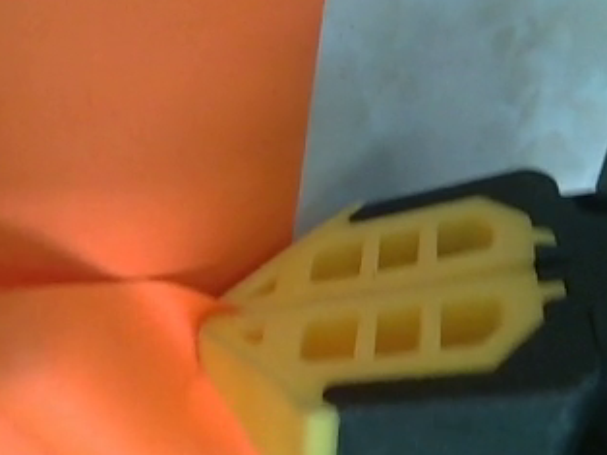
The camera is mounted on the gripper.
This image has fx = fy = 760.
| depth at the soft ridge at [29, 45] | 11 cm |
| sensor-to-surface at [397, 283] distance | 13 cm |
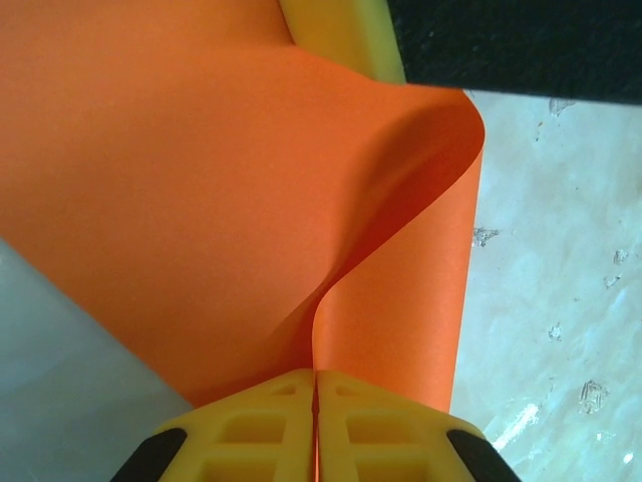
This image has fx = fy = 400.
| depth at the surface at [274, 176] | 9 cm |
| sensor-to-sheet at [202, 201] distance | 8 cm |
